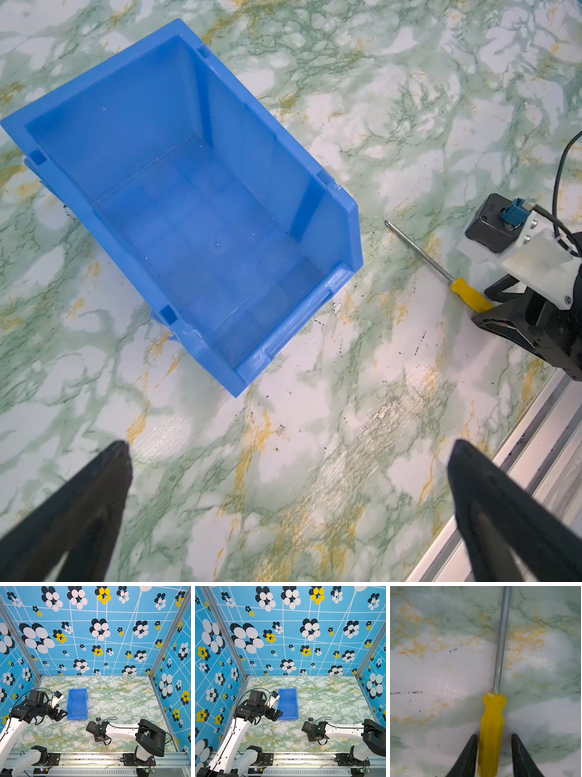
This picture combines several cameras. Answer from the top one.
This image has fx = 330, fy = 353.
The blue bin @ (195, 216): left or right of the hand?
Left
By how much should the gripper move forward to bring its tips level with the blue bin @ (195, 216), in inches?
Roughly 10.4 in
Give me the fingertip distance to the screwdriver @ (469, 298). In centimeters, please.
Roughly 32.1 cm
